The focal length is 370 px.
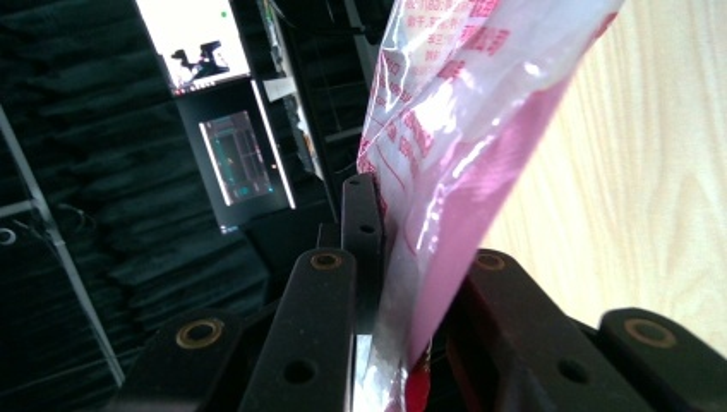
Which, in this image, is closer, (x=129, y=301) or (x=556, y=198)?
(x=556, y=198)

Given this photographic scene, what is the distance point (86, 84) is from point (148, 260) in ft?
3.772

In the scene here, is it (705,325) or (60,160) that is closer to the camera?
(705,325)

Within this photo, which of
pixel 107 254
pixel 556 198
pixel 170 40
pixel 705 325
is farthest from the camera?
pixel 107 254

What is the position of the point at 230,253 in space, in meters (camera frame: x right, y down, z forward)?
(-0.890, 0.314, 2.492)

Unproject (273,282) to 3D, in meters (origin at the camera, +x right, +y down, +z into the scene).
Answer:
(-0.557, 0.470, 2.303)

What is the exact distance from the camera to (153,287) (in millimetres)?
2496

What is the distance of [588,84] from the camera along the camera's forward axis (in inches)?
9.88

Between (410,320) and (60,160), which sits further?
(60,160)

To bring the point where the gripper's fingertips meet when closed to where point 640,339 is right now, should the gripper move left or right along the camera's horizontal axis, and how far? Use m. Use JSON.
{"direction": "right", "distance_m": 0.033}

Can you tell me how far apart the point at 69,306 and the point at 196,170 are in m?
1.255

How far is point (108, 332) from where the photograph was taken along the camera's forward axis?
2518 mm

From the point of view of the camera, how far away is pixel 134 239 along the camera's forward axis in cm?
243.5

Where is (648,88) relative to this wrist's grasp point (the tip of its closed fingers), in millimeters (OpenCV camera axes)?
(155, -70, 101)

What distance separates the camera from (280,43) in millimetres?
1303

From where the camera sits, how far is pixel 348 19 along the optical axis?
4.151 ft

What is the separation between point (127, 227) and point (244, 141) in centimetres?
120.7

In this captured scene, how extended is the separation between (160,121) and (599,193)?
8.443 feet

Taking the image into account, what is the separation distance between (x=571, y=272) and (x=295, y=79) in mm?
1141

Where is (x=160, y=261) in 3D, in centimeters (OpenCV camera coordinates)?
(-135.6, 37.0, 247.2)

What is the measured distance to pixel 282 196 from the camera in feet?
6.275

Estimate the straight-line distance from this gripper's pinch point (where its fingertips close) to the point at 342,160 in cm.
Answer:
178.6

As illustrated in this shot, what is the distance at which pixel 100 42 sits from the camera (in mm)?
2234

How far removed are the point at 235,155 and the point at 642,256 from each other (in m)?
1.824

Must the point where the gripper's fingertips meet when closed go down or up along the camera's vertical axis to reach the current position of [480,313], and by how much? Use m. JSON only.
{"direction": "down", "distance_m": 0.017}

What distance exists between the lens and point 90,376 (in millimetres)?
2557

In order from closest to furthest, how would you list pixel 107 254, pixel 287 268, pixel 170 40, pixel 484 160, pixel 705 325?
pixel 484 160, pixel 705 325, pixel 170 40, pixel 287 268, pixel 107 254
